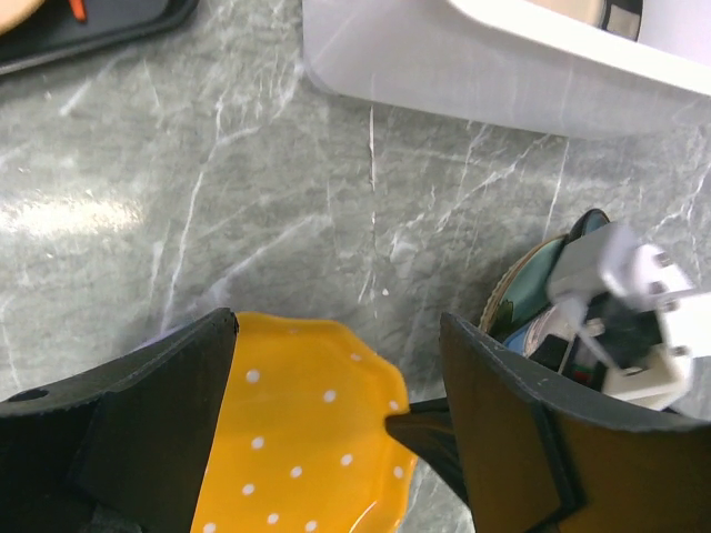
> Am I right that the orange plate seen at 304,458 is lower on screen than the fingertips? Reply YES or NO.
YES.
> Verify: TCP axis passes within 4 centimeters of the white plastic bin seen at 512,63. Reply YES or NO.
NO
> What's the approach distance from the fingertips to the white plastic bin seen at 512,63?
Around 13.0 centimeters to go.
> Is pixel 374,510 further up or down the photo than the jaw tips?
In the photo, pixel 374,510 appears further down.
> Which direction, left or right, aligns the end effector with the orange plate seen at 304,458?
Left for the orange plate seen at 304,458.
